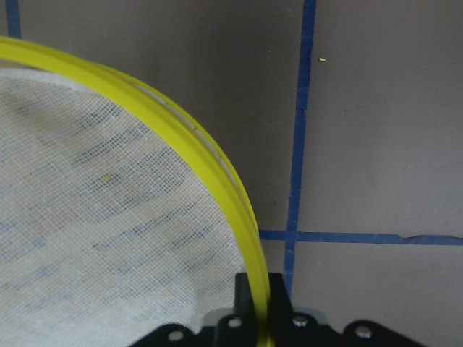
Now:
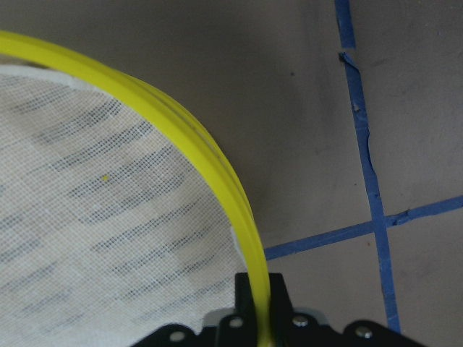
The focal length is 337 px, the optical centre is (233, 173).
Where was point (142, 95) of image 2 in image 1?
moved
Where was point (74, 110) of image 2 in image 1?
moved
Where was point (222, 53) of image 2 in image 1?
out of view
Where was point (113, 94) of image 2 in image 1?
moved
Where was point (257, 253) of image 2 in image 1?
moved
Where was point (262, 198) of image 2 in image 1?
out of view
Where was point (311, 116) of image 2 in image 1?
out of view
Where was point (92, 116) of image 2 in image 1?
moved
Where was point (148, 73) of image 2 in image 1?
out of view
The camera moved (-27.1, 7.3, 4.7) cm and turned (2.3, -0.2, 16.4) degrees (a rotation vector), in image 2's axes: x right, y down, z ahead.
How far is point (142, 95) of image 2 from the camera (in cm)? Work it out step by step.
Match in image 1: it moved, so can't triangulate
Depth ≈ 11.3 cm
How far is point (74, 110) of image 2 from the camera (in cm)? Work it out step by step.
Match in image 1: it moved, so can't triangulate
Depth ≈ 14.1 cm
